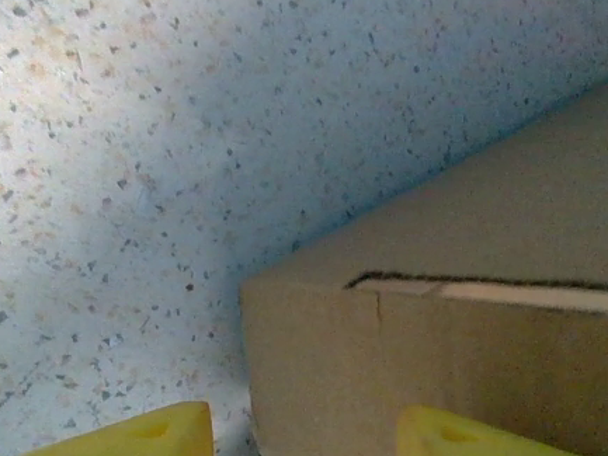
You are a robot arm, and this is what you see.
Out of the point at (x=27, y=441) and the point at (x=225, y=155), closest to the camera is the point at (x=27, y=441).
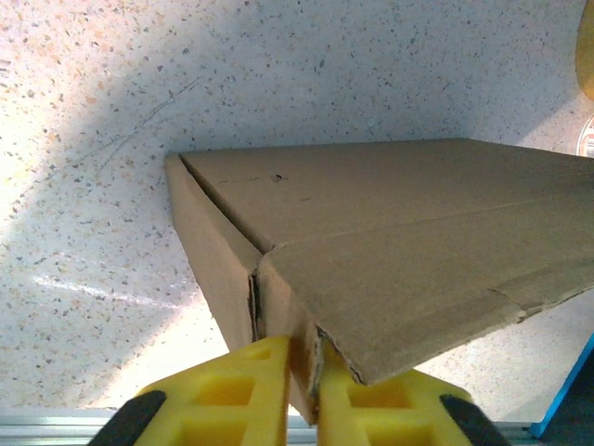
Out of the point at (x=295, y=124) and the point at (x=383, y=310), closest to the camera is the point at (x=383, y=310).
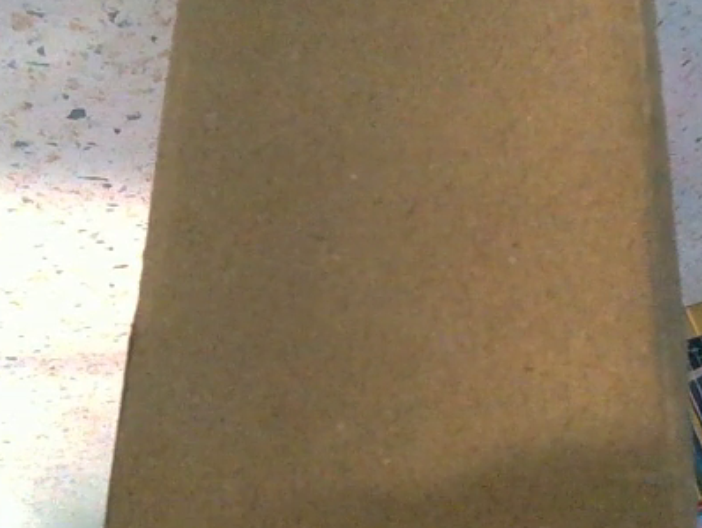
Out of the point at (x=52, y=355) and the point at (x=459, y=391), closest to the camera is the point at (x=459, y=391).
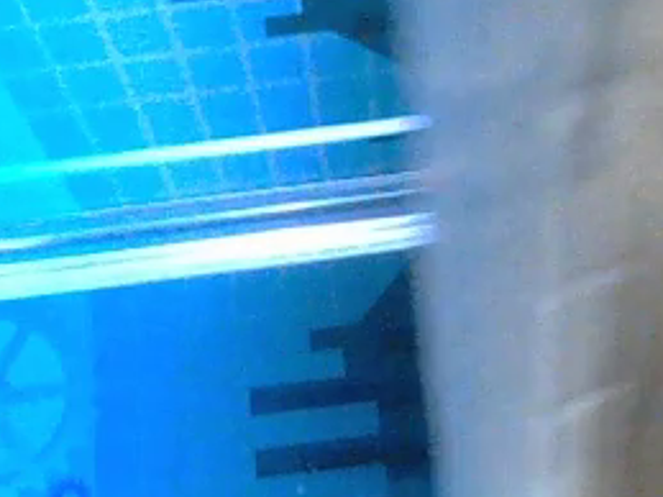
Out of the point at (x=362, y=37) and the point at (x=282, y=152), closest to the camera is the point at (x=362, y=37).
